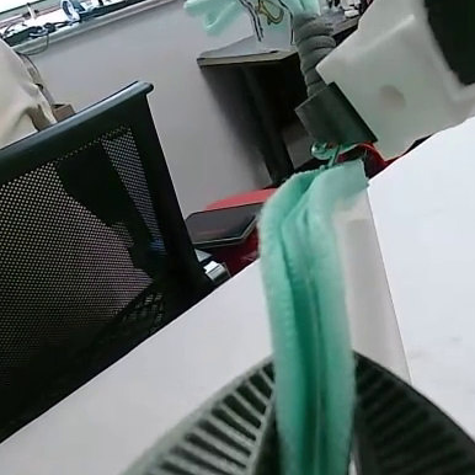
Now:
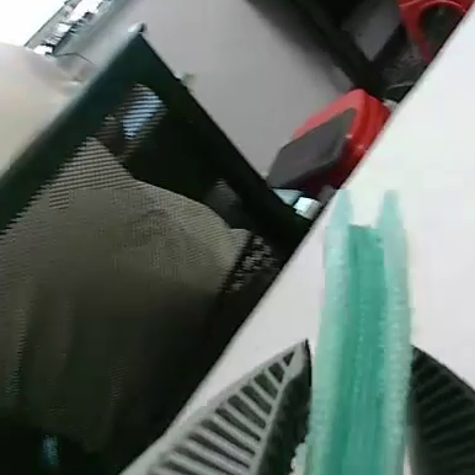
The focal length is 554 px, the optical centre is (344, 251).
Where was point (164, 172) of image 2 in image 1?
[106, 186]
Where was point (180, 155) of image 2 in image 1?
[125, 178]
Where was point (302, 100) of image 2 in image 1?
[221, 176]
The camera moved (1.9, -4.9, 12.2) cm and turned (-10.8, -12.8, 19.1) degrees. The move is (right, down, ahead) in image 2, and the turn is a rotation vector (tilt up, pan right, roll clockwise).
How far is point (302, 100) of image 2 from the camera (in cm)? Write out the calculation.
Same point in image 1: (221, 176)
Lens distortion: small
Without the rotation = (221, 176) rotated by (10.8, 12.8, -19.1) degrees = (307, 96)
Parallax in x = 307 - 302 = 5 px, too small to triangulate
Depth ≈ 236.5 cm
